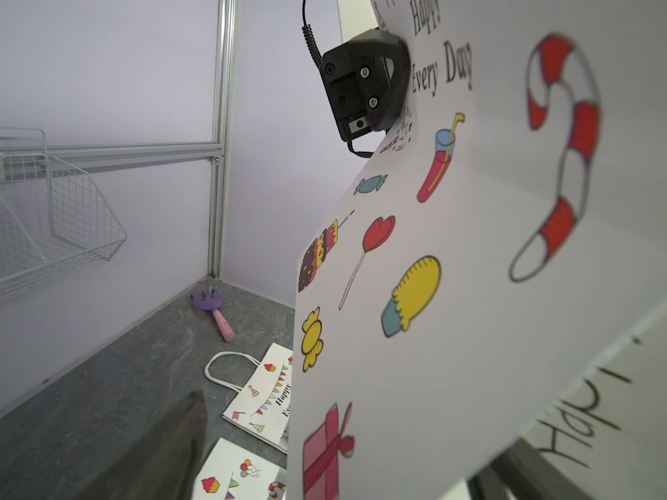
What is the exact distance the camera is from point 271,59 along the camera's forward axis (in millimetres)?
707

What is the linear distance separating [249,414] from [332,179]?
548 mm

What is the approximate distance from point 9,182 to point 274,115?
537mm

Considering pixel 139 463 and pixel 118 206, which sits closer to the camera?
pixel 139 463

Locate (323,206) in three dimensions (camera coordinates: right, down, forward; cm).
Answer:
(-3.0, -11.5, 78.8)

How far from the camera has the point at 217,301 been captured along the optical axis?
0.775 metres

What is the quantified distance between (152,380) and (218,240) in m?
0.440

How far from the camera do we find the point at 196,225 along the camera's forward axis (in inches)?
31.82

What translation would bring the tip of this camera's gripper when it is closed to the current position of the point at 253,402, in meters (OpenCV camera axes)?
(-0.158, 0.237, 0.464)

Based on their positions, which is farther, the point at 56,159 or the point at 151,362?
the point at 151,362

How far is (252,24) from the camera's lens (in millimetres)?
693

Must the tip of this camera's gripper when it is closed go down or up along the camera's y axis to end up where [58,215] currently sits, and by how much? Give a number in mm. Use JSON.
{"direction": "up", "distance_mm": 103}

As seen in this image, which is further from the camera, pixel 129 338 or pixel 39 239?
pixel 129 338

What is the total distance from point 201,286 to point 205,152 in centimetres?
37.1

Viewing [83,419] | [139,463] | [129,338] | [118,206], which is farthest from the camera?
[129,338]

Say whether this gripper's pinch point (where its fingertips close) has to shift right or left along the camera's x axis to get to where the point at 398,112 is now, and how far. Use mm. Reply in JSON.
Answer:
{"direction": "right", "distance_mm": 51}

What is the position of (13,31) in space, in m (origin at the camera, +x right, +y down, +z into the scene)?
(-0.424, -0.271, 0.352)

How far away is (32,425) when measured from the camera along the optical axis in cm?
43.9

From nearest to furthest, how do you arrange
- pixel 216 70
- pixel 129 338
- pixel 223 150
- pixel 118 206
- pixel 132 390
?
pixel 132 390
pixel 118 206
pixel 129 338
pixel 216 70
pixel 223 150

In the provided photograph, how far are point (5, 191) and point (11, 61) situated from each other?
16.5 centimetres

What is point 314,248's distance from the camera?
21.1cm

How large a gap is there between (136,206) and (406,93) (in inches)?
24.99

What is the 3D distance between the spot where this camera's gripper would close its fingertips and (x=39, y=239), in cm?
57.6

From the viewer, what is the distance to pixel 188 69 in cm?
63.6

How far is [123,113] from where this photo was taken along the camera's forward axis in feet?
1.706

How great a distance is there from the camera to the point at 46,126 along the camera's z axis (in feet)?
1.351

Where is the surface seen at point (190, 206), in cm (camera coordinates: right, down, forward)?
(-39.9, -11.3, 76.4)
